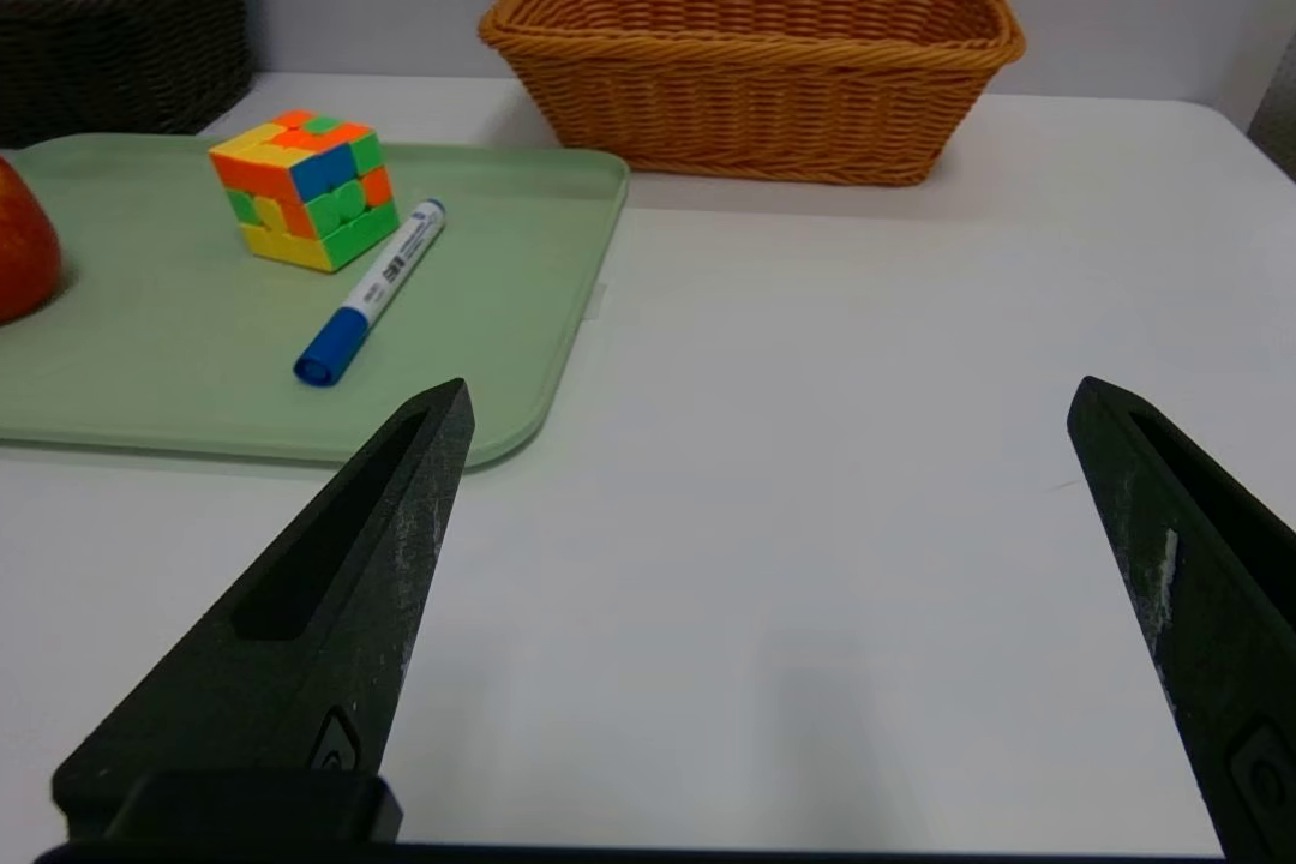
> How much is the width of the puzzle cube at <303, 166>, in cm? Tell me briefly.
Around 7.6 centimetres, I'd say.
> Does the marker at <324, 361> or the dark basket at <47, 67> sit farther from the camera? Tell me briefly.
It would be the dark basket.
